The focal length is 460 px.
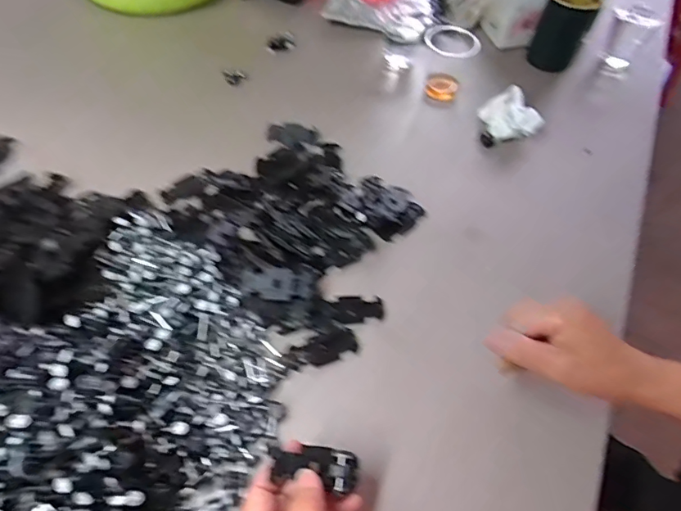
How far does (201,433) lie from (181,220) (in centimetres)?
23.0

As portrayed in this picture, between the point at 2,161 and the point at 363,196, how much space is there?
1.390 feet

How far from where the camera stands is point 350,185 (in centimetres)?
54.6

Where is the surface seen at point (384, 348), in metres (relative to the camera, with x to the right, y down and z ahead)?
(0.041, 0.087, 0.433)

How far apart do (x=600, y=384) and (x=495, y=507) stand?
0.411 feet

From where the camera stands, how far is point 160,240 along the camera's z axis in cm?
47.6

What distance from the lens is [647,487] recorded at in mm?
501

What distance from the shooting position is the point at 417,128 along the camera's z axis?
652 millimetres

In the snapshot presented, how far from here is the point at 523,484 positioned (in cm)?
37.0

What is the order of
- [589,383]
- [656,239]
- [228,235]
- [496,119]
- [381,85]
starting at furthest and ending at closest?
[656,239], [381,85], [496,119], [228,235], [589,383]

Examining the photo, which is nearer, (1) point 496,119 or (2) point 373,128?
(1) point 496,119

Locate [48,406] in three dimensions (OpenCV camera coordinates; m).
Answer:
(-0.204, 0.106, 0.327)

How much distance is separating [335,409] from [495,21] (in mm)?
647

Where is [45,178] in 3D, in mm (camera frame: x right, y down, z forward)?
(-328, -85, 521)

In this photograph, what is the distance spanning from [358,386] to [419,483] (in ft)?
0.297

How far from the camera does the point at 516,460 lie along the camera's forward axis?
0.379m

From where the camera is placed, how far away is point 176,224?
0.495 m

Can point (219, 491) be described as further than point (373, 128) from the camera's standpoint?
No

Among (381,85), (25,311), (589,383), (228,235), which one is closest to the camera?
(589,383)

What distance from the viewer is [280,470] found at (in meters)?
0.334

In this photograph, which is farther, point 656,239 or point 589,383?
point 656,239

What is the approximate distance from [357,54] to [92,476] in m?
0.620

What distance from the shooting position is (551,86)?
686mm
